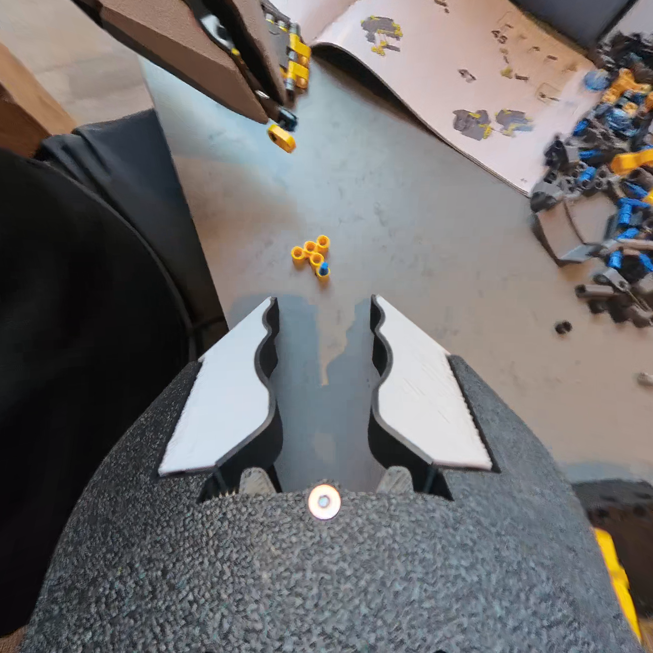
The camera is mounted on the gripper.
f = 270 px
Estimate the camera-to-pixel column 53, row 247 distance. 158 mm
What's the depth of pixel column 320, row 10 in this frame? 189 mm
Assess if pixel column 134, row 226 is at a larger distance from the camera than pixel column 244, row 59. yes
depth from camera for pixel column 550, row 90 194 mm
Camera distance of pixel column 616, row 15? 184 mm
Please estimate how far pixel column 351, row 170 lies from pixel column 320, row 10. 120 mm
